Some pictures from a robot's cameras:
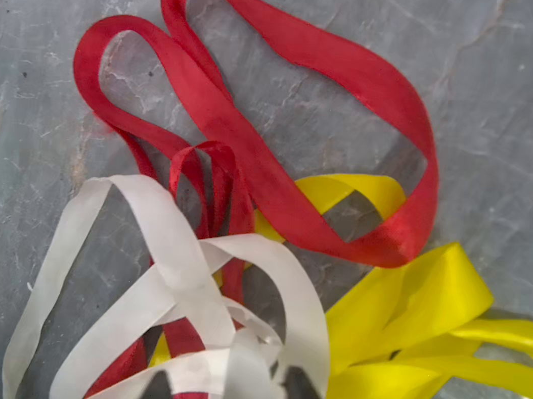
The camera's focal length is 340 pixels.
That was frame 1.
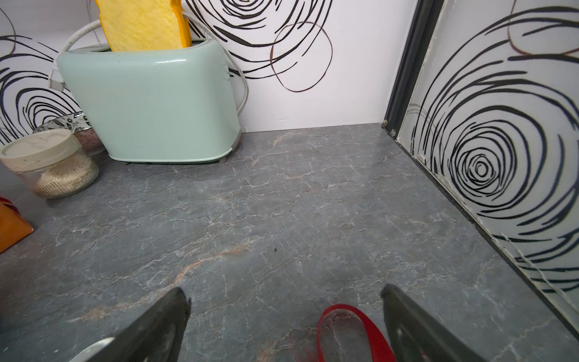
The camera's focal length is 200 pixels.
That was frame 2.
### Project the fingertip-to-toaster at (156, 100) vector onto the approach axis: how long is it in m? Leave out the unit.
0.232

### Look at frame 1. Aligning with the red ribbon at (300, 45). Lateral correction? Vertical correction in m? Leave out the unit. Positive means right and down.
[0.031, -0.075]

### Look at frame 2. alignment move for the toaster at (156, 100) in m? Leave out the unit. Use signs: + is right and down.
[-0.178, -0.055]

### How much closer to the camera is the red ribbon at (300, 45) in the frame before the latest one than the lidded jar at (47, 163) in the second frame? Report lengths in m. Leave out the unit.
0.124

